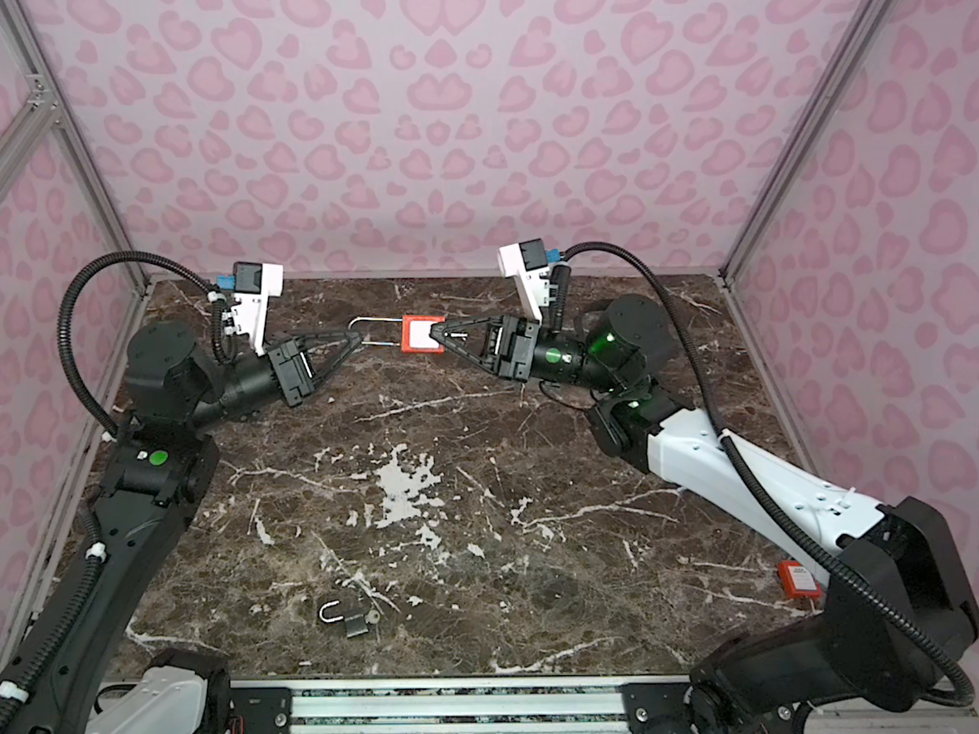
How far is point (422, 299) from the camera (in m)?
1.193
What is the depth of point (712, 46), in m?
0.929
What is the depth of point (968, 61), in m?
0.754
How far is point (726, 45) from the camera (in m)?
0.930
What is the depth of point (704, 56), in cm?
93.7
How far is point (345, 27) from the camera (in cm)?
91.1
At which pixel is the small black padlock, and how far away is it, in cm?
(355, 625), 81.0 cm
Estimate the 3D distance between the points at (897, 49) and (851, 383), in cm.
48.4
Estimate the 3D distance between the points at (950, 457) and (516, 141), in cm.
74.6
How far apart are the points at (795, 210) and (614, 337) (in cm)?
74.3
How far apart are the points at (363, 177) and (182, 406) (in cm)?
65.6
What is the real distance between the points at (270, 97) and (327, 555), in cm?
70.4
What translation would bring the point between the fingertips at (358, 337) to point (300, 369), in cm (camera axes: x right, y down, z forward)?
-5.4, 3.1, -4.3
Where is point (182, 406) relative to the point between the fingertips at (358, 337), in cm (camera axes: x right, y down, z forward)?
-14.8, 5.9, -10.8
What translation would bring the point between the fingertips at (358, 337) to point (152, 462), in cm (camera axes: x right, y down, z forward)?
-16.9, 10.6, -12.0
